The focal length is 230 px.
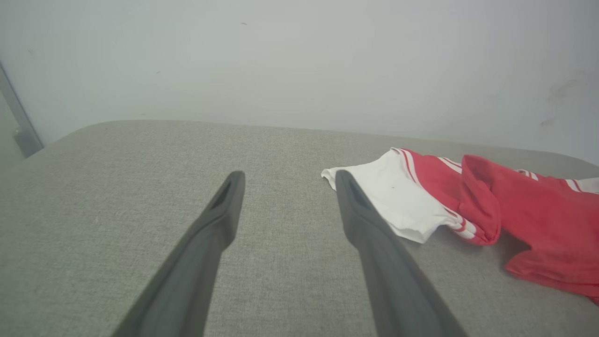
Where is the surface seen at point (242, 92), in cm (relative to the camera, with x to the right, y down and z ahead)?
(-13.9, -16.9, 55.8)

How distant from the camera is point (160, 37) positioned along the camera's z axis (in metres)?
0.487

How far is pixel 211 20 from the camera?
474 millimetres

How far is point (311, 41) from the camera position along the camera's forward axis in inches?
19.76

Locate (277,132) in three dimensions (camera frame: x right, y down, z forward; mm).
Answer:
(-40, -55, 417)

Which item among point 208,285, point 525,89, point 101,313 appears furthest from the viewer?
point 525,89

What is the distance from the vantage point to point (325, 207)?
0.823ft

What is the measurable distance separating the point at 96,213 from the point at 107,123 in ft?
0.906

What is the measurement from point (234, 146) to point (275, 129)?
10.5 cm

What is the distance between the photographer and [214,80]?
0.541 meters

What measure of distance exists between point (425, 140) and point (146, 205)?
18.51 inches

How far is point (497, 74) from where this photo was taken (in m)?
0.549

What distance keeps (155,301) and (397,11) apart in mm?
600

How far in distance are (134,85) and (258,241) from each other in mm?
554

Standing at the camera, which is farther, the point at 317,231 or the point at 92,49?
the point at 92,49

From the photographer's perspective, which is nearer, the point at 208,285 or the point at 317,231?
the point at 208,285

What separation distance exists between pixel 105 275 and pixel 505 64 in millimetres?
819

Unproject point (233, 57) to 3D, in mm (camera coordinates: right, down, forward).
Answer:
(-148, -237, 515)

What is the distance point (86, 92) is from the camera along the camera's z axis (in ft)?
1.789

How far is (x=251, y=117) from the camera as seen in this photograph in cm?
59.2

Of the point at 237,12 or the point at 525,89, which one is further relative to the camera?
the point at 525,89

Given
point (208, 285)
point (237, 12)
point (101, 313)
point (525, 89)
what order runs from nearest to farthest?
point (208, 285), point (101, 313), point (237, 12), point (525, 89)

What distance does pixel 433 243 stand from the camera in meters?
0.226
